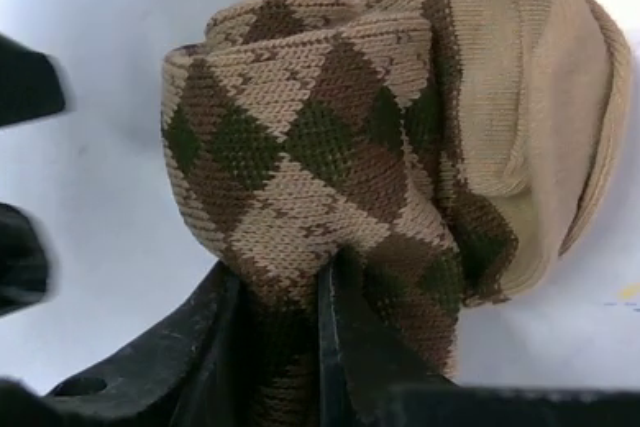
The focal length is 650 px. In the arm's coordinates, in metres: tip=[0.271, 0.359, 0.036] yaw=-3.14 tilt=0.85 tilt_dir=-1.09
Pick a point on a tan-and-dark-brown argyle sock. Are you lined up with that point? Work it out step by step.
Tan-and-dark-brown argyle sock: pixel (424, 123)
Spot straight below the gripper: (335, 244)
Error right in the image ≈ 0.034 m
Error up in the image ≈ 0.034 m
Image right, in the arm's axes = (cos(yaw), sin(yaw)) = (cos(-3.14), sin(-3.14)) = (-1.000, -0.002)
Image up, in the arm's axes = (-sin(yaw), cos(yaw)) = (0.002, -1.000)
Move = error right × image right + error up × image up = 0.034 × (-1.000, -0.002) + 0.034 × (0.002, -1.000) = (-0.034, -0.034) m
Goal = tip + move = (0.271, 0.359) + (-0.034, -0.034) = (0.237, 0.325) m
Distance to move = √((-0.034)² + (-0.034)²) = 0.048 m
Lined up (within 0.02 m)? 0.048 ≥ 0.02, so no
